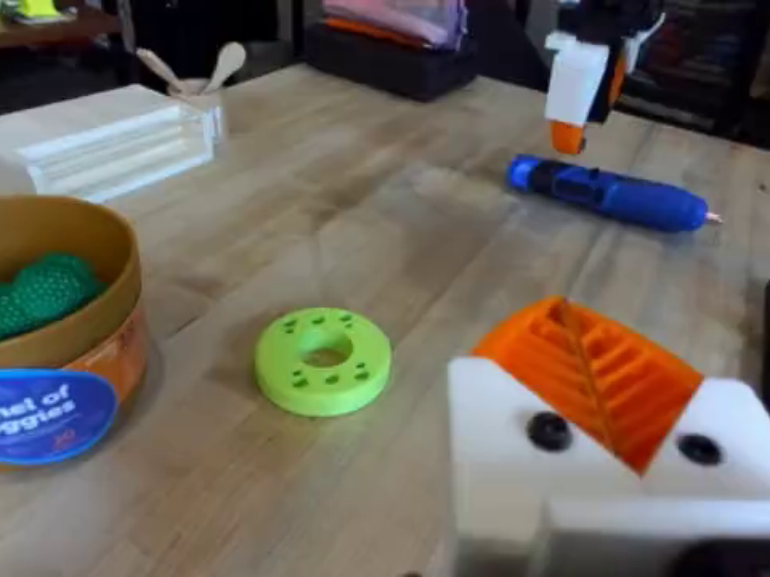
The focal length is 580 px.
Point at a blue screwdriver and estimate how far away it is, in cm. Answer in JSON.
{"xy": [608, 186], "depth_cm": 60.0}
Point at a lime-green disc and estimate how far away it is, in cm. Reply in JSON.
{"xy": [324, 359], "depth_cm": 39.4}
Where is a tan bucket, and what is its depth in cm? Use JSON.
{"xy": [21, 407], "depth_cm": 27.3}
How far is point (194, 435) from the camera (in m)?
0.34
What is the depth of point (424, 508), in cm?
31.9
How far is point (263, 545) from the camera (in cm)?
29.2
